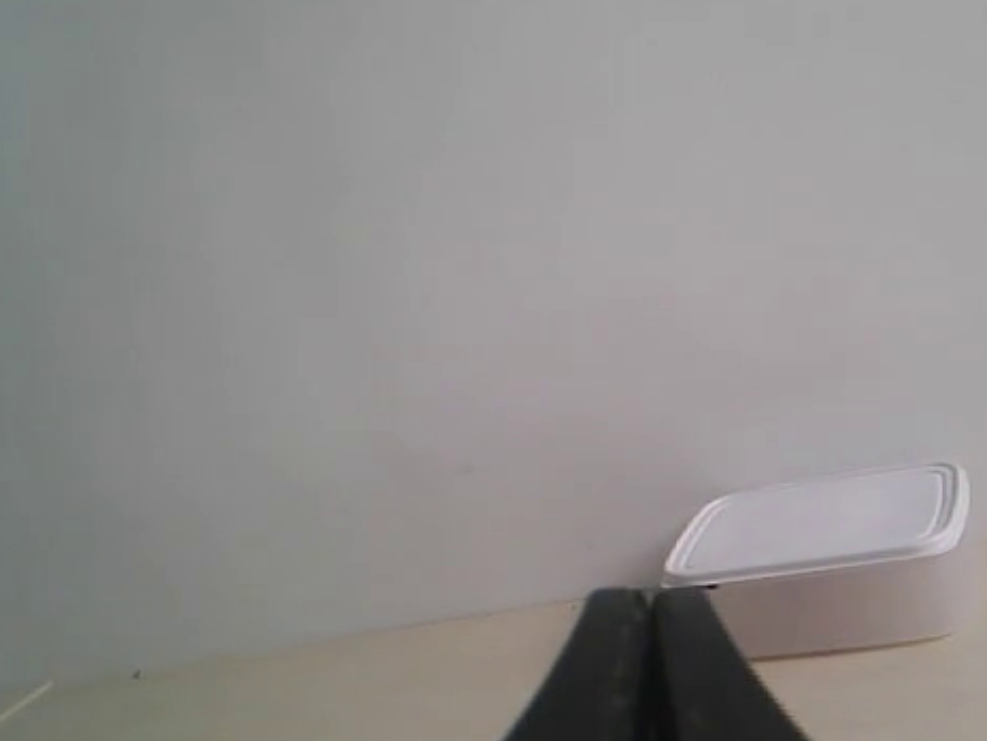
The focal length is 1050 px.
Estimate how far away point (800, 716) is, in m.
0.595
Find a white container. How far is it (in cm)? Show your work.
Pixel: (834, 563)
Edges: (664, 577), (960, 550)
Span in the image = sqrt((960 - 664)^2 + (577 - 550)^2) = 297 px
Real span ≈ 18.6 cm
Depth = focal length * real span / span in the image = 1050 * 18.6 / 297 = 65.8 cm
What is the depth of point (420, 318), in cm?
81.5
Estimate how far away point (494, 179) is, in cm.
76.3
